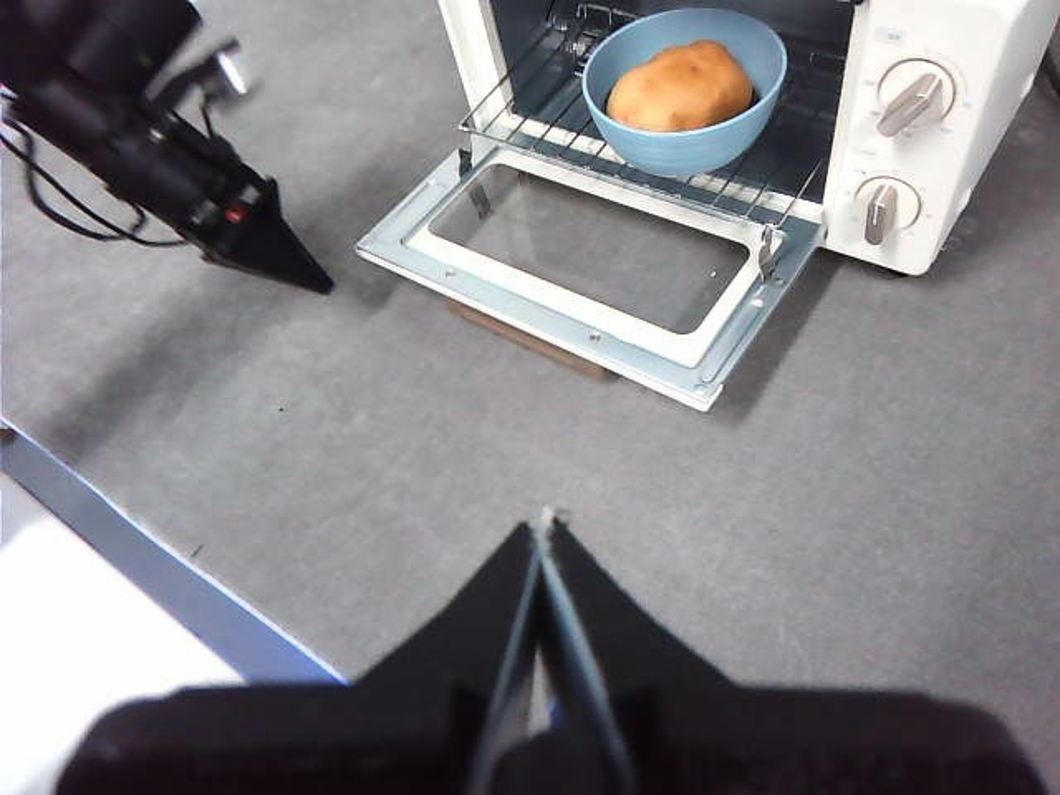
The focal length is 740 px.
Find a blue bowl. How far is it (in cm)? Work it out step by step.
Position in the image: (686, 153)
Endpoints: (596, 126), (785, 51)
Apparent span = √((785 − 596)² + (126 − 51)²) = 203 px
Real span ≈ 11.5 cm
Distance = focal length × real span / apparent span = 740 × 11.5 / 203 = 41.9 cm
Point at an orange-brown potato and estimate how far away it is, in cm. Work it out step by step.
Position in the image: (693, 86)
Endpoints: (607, 107), (744, 73)
Apparent span = √((744 − 607)² + (107 − 73)²) = 141 px
Real span ≈ 8.3 cm
Distance = focal length × real span / apparent span = 740 × 8.3 / 141 = 43.6 cm
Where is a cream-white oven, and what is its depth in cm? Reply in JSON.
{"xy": [653, 277], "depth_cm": 54.7}
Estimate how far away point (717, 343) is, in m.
0.451
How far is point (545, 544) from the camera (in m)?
0.118
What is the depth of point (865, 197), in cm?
44.7
